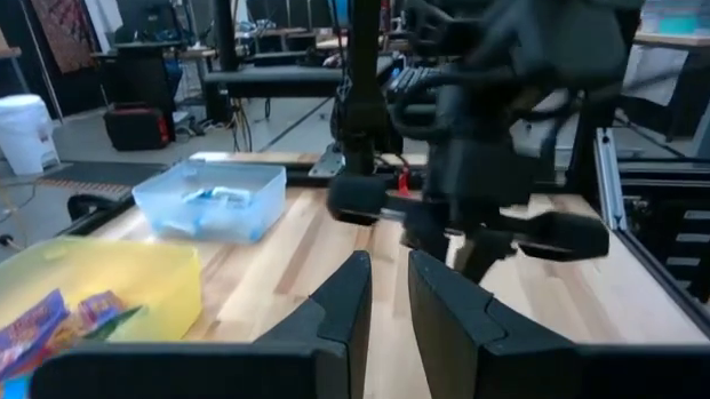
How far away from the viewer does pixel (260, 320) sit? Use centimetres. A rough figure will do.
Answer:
36 cm
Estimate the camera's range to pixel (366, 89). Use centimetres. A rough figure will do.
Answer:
55 cm
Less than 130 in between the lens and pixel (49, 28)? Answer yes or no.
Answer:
No
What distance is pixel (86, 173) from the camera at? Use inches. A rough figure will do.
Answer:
131 in
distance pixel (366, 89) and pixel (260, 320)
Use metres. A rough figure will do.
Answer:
0.36 m
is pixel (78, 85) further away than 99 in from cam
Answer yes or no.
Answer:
Yes
